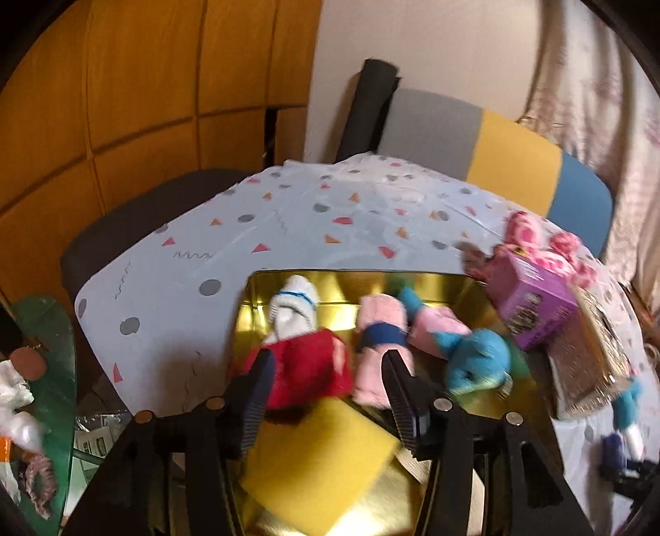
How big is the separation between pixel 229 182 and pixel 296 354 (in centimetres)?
54.7

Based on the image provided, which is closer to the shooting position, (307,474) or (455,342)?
(307,474)

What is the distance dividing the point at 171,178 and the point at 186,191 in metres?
0.23

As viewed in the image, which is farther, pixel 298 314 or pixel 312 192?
pixel 312 192

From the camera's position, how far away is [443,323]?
238mm

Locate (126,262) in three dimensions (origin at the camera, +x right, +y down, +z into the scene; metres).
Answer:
(-0.328, -0.042, 0.316)

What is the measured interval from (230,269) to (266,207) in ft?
0.61

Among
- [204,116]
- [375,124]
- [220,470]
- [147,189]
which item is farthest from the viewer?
[375,124]

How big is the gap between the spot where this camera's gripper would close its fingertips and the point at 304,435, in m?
0.07

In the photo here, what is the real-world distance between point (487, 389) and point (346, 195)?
454mm

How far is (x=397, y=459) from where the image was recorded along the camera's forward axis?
0.566 feet

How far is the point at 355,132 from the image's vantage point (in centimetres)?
96.5

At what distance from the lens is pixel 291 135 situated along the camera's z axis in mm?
1118

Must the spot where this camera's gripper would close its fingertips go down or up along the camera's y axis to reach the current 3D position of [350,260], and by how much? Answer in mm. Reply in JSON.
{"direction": "up", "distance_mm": 75}

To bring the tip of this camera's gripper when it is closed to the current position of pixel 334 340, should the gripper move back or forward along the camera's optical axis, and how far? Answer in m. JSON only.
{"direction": "forward", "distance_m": 0.062}

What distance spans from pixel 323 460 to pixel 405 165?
883 mm

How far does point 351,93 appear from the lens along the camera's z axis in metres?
1.01

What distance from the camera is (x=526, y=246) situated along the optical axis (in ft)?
0.95

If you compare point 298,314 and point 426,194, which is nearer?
point 298,314

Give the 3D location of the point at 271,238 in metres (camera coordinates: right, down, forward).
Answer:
(-0.089, -0.079, 0.391)

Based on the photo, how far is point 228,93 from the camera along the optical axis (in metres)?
0.66

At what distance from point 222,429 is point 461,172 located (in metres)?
1.03

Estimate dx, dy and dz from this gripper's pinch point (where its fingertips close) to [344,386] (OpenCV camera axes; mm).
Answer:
(13, 40, 52)

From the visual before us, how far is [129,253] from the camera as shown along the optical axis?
13.09 inches

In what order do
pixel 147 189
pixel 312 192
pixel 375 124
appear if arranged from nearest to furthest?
pixel 312 192 < pixel 147 189 < pixel 375 124

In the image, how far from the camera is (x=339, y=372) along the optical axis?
0.605ft

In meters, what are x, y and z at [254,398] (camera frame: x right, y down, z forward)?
(-0.026, 0.040, 0.082)
